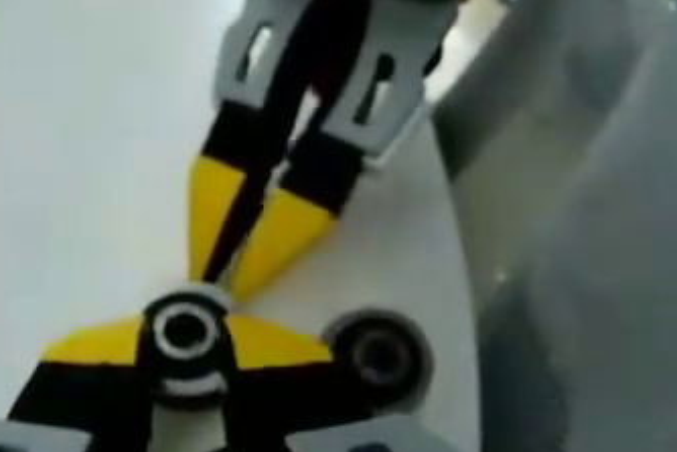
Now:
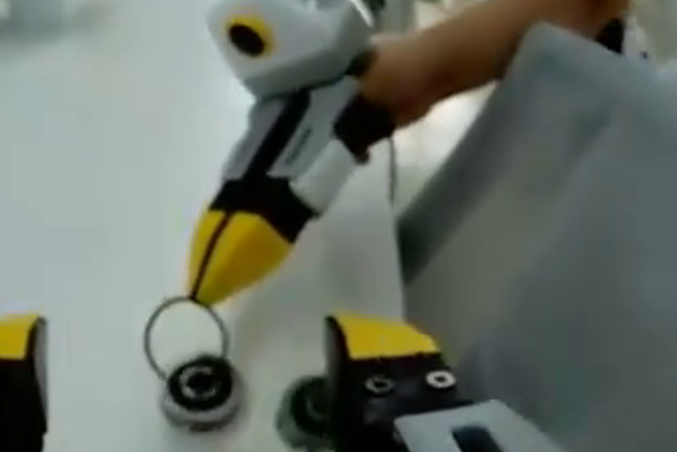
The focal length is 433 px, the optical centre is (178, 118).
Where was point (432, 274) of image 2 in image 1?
[470, 185]
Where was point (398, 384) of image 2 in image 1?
on the gripper
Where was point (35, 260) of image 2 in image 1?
out of view
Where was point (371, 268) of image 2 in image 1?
[400, 172]
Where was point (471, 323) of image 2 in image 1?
[523, 245]
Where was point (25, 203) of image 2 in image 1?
out of view
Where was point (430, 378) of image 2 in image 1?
on the gripper
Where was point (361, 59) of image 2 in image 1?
moved
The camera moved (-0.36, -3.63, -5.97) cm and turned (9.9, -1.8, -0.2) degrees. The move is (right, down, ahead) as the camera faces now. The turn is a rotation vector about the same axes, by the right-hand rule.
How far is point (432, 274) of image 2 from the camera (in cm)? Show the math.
In image 1: (470, 185)
Lens distortion: too large to triangulate
Depth ≈ 25.2 cm
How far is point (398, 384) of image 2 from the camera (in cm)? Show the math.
In image 1: it moves with the camera, so can't triangulate
Depth ≈ 6.6 cm
